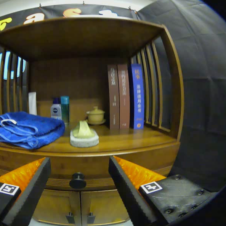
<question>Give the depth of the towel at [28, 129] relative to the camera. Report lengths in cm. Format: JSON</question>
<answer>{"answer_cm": 26.2}</answer>
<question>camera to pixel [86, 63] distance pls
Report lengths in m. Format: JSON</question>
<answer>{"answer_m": 0.554}</answer>
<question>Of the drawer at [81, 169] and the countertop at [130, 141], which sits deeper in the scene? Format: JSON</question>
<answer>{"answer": "countertop"}</answer>
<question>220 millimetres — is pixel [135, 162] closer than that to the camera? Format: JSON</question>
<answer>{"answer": false}</answer>
